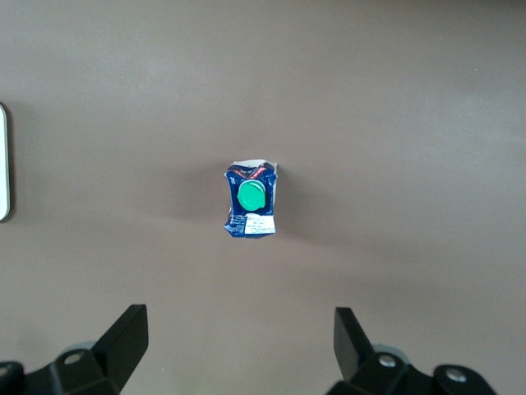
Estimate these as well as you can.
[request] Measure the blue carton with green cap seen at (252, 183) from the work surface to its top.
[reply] ~7.9 inches
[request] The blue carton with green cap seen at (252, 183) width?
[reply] ~2.0 inches
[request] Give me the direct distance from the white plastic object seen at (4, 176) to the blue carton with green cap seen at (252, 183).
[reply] ~18.9 inches
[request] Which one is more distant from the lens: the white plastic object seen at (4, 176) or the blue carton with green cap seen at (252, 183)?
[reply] The white plastic object
